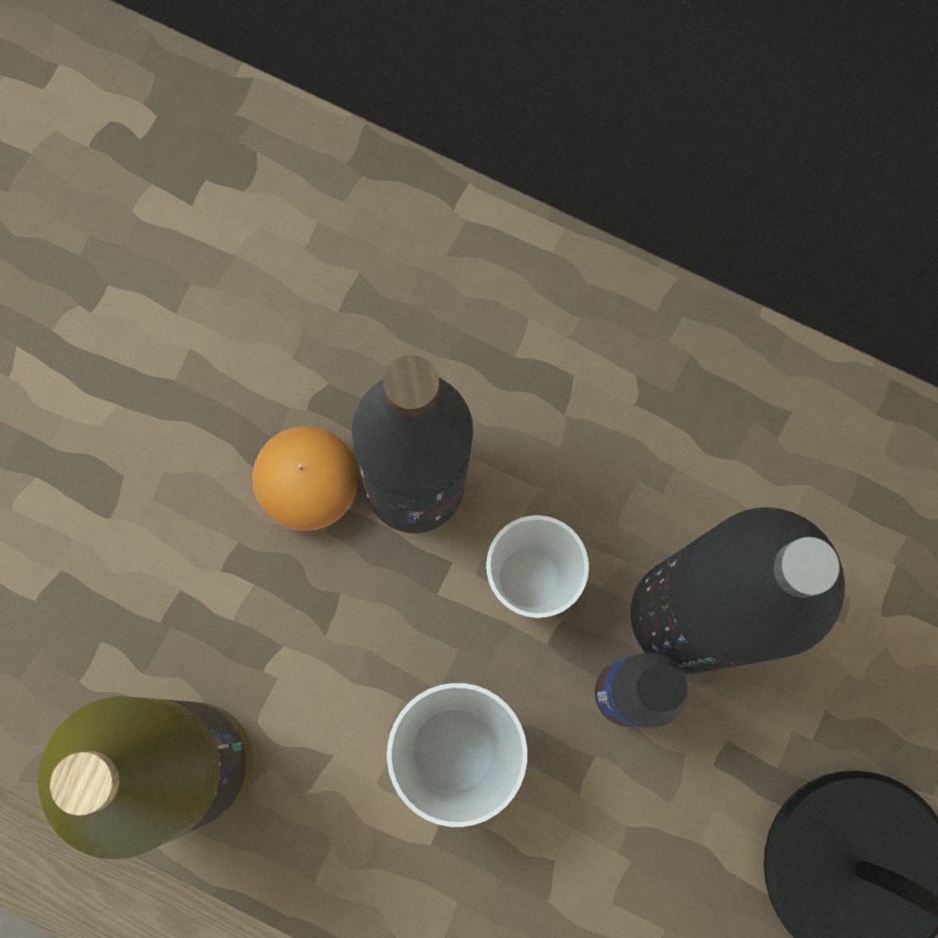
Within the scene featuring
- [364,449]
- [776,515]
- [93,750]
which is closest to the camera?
[93,750]

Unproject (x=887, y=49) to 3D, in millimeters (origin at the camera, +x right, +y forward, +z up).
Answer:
(322, 975, 323)

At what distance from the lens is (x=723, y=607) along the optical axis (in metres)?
0.71

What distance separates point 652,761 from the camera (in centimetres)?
94.1

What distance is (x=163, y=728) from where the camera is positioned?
694mm

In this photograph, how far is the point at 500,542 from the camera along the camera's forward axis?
0.90 m

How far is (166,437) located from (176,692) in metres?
0.19

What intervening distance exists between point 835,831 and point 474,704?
28.0 cm

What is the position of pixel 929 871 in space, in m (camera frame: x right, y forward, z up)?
(0.332, 0.915, -0.291)

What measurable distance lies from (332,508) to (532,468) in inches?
6.47

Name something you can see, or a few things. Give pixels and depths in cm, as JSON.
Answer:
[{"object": "cup", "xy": [537, 566], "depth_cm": 96.2}]

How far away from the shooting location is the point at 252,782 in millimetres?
928

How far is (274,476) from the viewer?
2.967ft

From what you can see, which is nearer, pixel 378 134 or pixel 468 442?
pixel 468 442

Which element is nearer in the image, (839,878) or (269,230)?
(839,878)

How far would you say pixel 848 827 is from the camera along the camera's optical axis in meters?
0.92

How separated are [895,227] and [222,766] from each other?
2.673 ft

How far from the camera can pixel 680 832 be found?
3.056 feet
